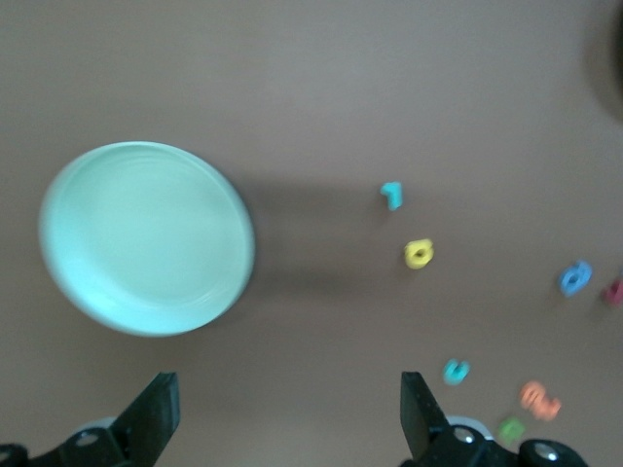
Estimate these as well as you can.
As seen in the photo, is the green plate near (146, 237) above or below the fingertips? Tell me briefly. The green plate near (146, 237) appears above the fingertips in the photo.
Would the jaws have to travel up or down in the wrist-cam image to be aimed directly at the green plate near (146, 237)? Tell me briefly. Direction: up.
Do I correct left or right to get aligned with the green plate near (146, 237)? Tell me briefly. left
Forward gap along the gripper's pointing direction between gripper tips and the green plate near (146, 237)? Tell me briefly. 8.8 inches from the fingertips.
